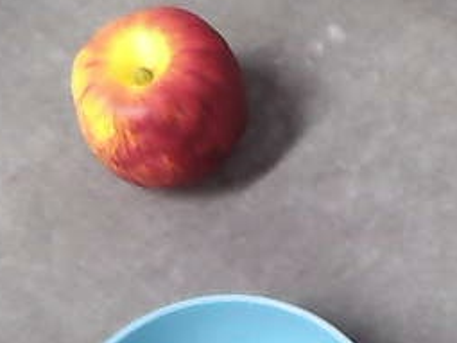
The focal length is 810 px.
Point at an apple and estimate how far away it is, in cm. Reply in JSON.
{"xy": [156, 79], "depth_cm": 32.4}
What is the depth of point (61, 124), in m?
0.400
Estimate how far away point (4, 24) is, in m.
0.438
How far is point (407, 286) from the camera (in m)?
0.326
